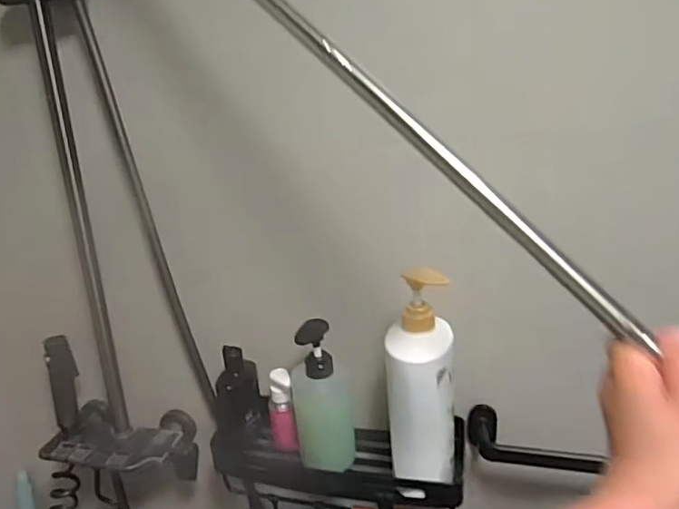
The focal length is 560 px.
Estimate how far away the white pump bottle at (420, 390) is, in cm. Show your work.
Endpoints: (420, 269), (418, 483)
Actual size ≈ 23.9 cm
Apparent size = sqrt((420 - 418)^2 + (483 - 269)^2) = 214 px
Depth = focal length * actual size / apparent size = 560 * 23.9 / 214 = 62.5 cm
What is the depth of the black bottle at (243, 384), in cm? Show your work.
Endpoints: (237, 346), (237, 432)
Actual size ≈ 11.7 cm
Apparent size = 432 - 346 = 86 px
Depth = focal length * actual size / apparent size = 560 * 11.7 / 86 = 76.2 cm
